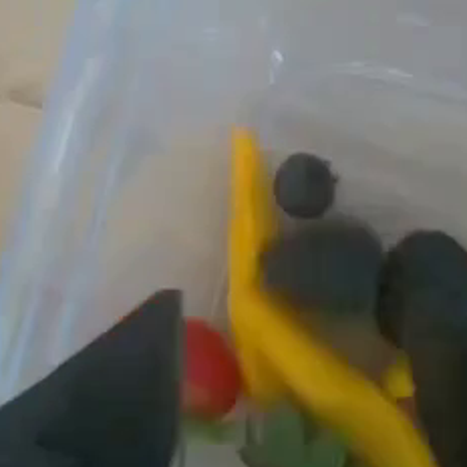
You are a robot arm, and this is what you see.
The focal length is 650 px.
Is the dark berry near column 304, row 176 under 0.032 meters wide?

yes

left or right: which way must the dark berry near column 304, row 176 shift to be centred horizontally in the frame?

left

